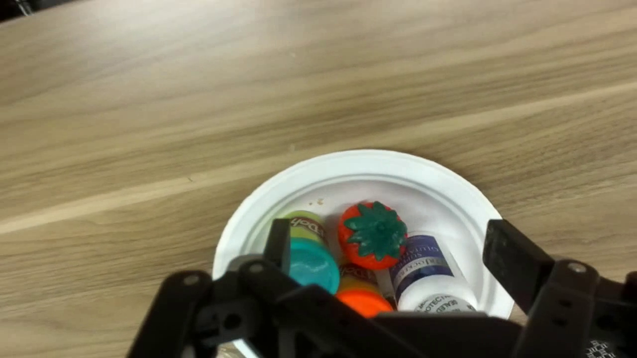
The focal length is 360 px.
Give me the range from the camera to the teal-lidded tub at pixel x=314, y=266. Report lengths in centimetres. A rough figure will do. around 22 cm
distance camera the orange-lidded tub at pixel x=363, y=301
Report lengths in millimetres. around 226 mm
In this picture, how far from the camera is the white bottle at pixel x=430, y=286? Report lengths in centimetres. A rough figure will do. around 21 cm
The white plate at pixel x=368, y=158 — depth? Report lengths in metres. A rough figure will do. around 0.23 m
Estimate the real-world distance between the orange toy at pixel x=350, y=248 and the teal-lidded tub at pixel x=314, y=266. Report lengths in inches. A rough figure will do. around 1 in
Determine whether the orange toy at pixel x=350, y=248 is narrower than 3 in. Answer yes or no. yes
